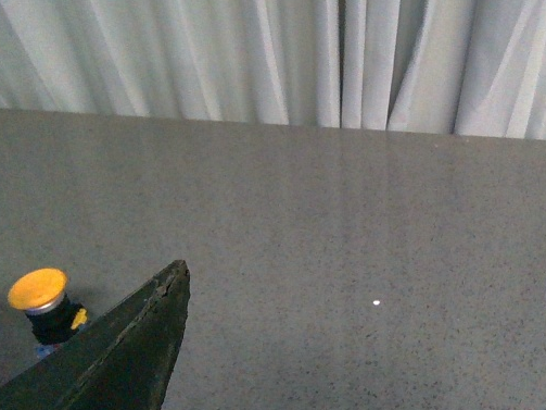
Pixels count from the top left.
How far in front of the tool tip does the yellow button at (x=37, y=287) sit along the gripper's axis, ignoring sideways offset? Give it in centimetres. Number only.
15.8
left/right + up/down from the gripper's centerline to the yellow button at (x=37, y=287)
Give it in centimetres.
22.8 left, 16.0 down
